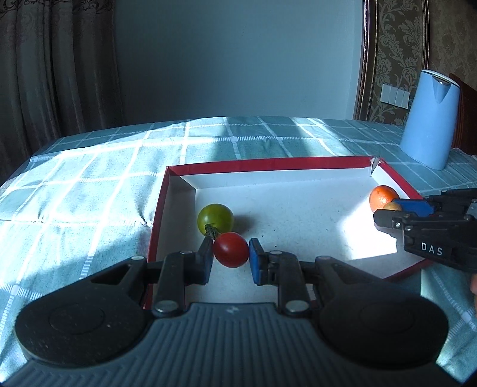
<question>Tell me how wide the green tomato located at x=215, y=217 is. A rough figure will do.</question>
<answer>about 3 cm</answer>
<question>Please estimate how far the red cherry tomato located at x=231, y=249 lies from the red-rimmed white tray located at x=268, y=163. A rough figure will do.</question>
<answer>about 17 cm</answer>
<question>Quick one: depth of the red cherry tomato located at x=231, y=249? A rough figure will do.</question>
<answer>about 14 cm</answer>
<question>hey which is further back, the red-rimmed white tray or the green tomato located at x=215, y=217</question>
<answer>the red-rimmed white tray</answer>
